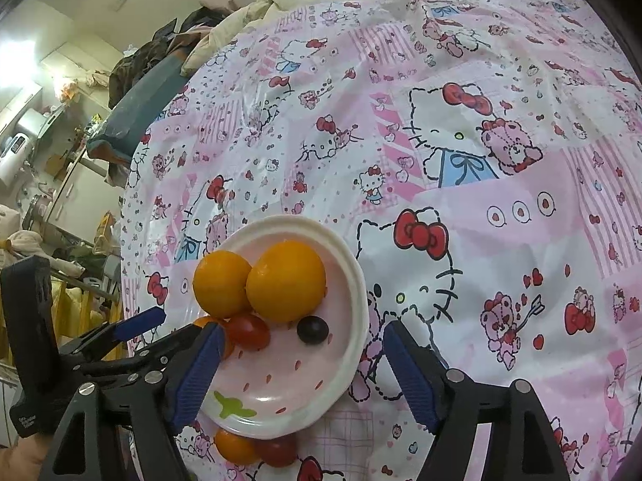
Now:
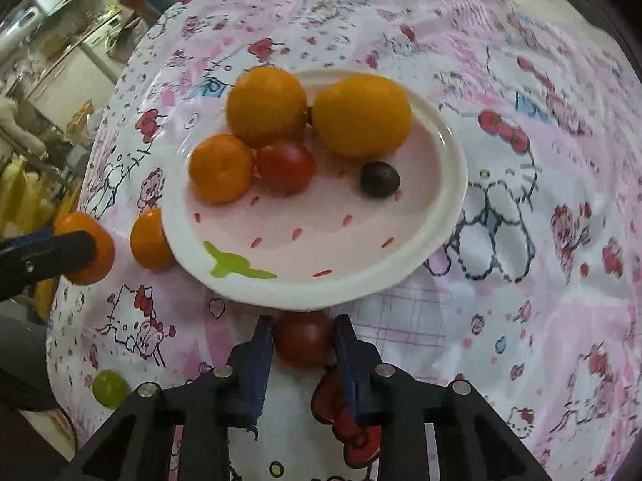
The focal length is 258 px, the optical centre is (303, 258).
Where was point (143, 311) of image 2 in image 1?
[195, 429]
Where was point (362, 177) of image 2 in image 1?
[299, 331]
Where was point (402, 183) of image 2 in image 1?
[331, 327]
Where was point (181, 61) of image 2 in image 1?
[163, 211]
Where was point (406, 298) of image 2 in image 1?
[340, 418]
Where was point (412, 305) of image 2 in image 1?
[345, 422]
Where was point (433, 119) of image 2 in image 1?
[346, 260]
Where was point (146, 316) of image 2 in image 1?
[197, 432]
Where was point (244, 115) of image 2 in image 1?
[208, 304]
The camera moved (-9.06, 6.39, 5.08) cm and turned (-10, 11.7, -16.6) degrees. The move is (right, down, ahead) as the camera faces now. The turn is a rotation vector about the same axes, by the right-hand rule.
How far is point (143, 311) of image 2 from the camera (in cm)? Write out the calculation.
Match in image 1: (195, 429)
Lens distortion: too large to triangulate
Depth by eye: about 16.0 cm
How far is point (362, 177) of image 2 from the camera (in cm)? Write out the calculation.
Match in image 1: (299, 331)
Lens distortion: small
With the camera's turn undone = (299, 331) rotated by (10, -11.7, 16.6) degrees = (233, 274)
Shift in x = 233 - 362 = -129 px
Pixels from centre = 233 - 303 = -70 px
Depth = (focal length * move right - pixels from centre * move ahead) / shift = (258 * (-9.06) - (-70) * 5.08) / (-129) = (-2337.48 - (-355.6)) / (-129) = -1981.88 / (-129) = 15.4 cm
